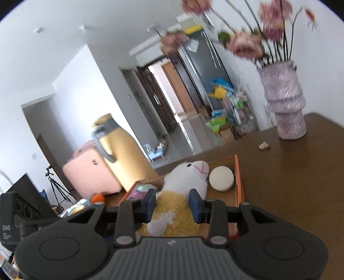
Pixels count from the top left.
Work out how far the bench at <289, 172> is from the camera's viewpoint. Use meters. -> 0.309 m.
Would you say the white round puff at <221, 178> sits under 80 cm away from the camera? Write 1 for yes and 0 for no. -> 1
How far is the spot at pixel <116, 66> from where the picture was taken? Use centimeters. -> 299.4 cm.
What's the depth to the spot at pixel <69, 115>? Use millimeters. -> 2940 mm.
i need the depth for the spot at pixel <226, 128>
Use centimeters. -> 209.3 cm.
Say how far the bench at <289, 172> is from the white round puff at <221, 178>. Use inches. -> 7.0 in.
